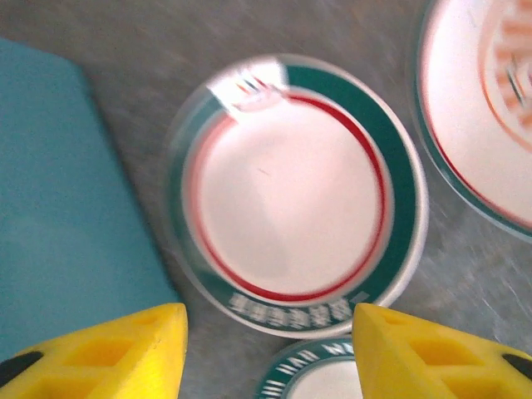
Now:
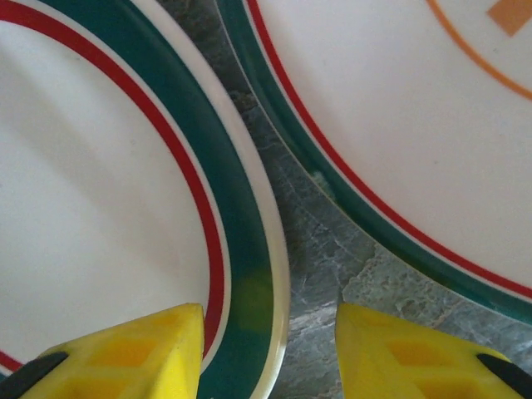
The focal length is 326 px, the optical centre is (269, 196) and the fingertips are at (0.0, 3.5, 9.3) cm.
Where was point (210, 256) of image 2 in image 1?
[380, 226]
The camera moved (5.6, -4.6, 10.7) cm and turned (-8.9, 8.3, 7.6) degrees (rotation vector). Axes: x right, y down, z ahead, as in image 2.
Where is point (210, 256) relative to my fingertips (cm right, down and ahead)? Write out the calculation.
Same point in image 1: (380, 226)
Lens distortion: small
Corrected for the turn = (380, 226) rotated by (8.9, -8.3, -7.6) degrees = (329, 164)
Parallax in x = 329 − 210 = 119 px
Pixels from centre = 329 − 269 = 60 px
Depth = (focal length × move right − pixels from centre × move ahead) ÷ parallax = (326 × 5.6 − 60 × 10.7) ÷ 119 = (1825.6 − 642) ÷ 119 = 1183.6 ÷ 119 = 9.9 cm
Right of the camera = (x − centre x) × depth ÷ focal length = (210 − 269) × 9.9 ÷ 326 = -1.8 cm
Down from the camera = (y − centre y) × depth ÷ focal length = (256 − 196) × 9.9 ÷ 326 = 1.8 cm
From the fingertips = (right, down, depth) − fingertips = (-1.8, 1.8, 9.9) − (0.0, 3.5, 9.3) = (-1.8, -1.7, 0.6) cm
Between the fingers? maybe
